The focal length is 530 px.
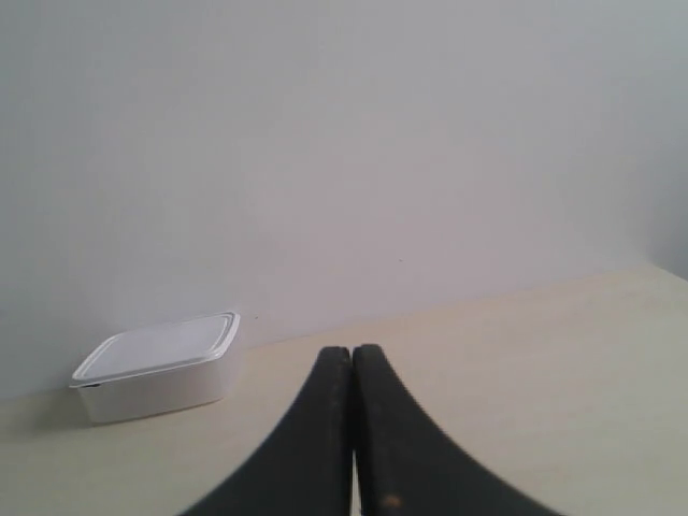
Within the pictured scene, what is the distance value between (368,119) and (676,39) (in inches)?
15.86

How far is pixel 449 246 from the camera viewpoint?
29.20 inches

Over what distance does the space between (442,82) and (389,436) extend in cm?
65.0

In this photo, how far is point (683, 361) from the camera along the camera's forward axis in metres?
0.527

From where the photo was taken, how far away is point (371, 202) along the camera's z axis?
0.718m

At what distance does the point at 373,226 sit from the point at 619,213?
13.49 inches

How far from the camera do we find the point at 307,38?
2.143ft

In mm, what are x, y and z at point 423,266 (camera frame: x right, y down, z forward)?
(114, 42, 748)

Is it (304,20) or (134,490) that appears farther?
(304,20)

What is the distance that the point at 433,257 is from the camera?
745 millimetres

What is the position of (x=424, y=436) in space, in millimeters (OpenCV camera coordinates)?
(12, 30, 79)

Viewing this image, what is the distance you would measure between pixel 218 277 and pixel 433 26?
0.434m

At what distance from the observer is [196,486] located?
49.5 cm

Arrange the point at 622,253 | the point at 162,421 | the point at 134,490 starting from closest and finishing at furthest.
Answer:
1. the point at 134,490
2. the point at 162,421
3. the point at 622,253

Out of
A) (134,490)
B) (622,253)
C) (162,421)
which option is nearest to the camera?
(134,490)

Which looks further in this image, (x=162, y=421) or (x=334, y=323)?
(x=334, y=323)

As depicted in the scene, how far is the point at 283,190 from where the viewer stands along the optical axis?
0.707 meters

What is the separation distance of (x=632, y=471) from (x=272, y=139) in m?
0.518

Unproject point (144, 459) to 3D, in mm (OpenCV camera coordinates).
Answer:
(-205, 232, 556)

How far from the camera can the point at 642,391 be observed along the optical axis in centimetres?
49.4

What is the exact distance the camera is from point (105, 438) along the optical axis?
2.017ft

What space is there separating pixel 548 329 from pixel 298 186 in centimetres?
36.1

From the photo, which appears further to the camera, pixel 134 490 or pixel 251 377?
pixel 251 377
